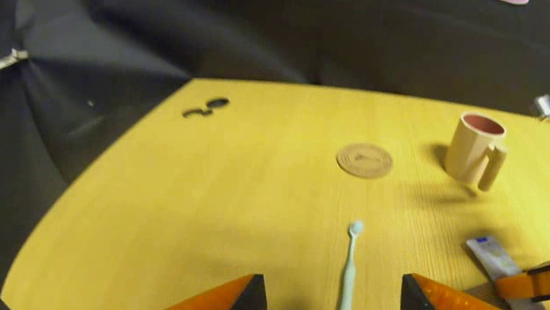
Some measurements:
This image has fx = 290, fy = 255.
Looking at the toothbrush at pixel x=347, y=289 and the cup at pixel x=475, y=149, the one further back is the cup.
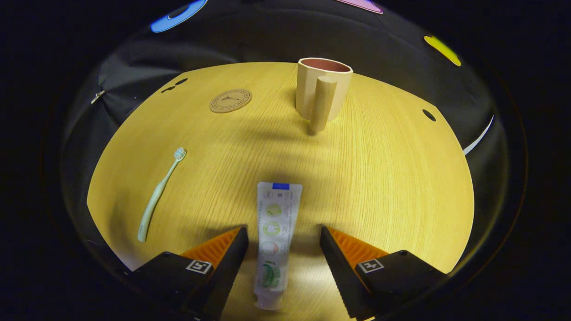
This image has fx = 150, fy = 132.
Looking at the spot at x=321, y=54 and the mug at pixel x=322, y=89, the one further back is the spot at x=321, y=54.
